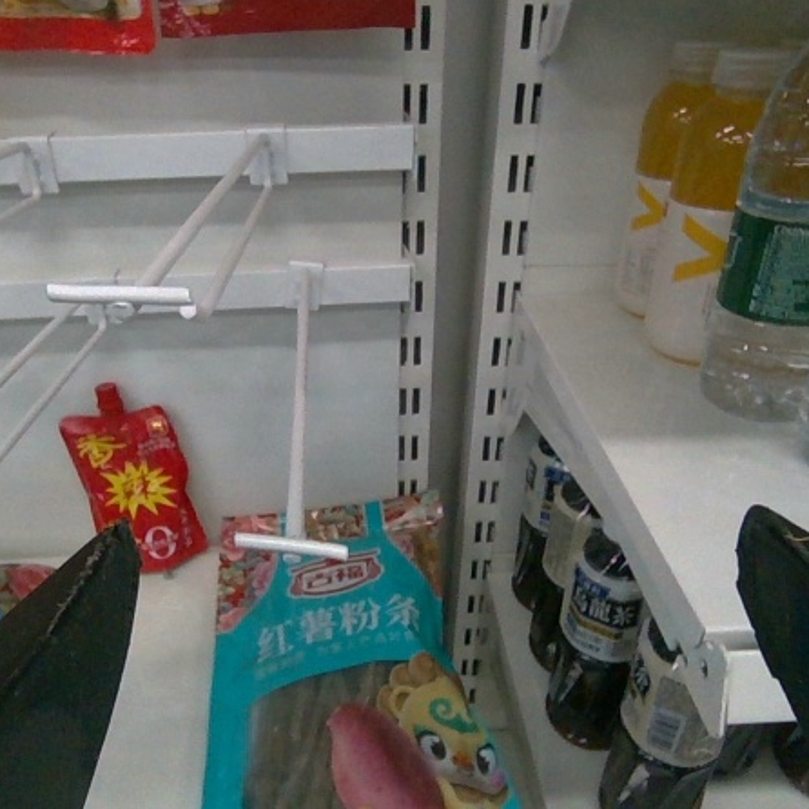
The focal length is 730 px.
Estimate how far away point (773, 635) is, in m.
0.09
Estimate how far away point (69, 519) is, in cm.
64.9
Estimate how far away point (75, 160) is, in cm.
47.3
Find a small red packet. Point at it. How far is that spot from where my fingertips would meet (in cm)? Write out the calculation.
Where the fingertips would meet: at (435, 557), depth ≈ 10.0 cm
Small red packet: at (127, 456), depth ≈ 60.9 cm
Ahead = object depth - fingertip depth = 60.9 - 10.0 = 50.9 cm
Right of the fingertips ≈ -21.2 cm
Down from the fingertips ≈ 3.1 cm
Straight-line distance = √(ahead² + right² + down²) = √(50.9² + (-21.2)² + 3.1²) = 55.2 cm
